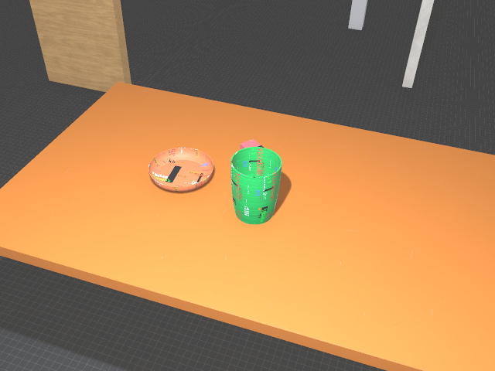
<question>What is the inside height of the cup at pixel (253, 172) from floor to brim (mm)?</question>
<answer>About 116 mm.</answer>
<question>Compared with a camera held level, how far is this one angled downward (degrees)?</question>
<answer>About 40°.</answer>
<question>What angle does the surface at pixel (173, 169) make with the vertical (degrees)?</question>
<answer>About 90°.</answer>
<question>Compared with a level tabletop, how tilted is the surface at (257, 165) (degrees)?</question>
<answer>About 88°.</answer>
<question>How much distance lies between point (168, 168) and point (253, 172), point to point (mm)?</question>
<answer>About 200 mm.</answer>
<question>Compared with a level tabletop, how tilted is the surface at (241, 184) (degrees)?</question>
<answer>About 89°.</answer>
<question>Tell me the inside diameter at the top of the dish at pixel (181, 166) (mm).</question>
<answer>About 129 mm.</answer>
